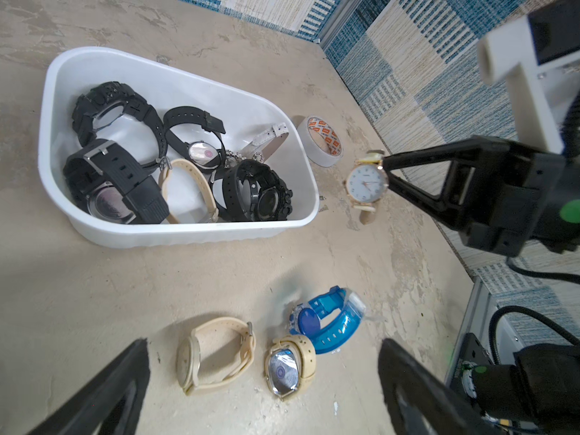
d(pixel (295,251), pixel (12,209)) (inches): 10.3
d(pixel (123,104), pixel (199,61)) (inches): 7.4
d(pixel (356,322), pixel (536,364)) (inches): 11.7
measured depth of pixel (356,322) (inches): 8.6
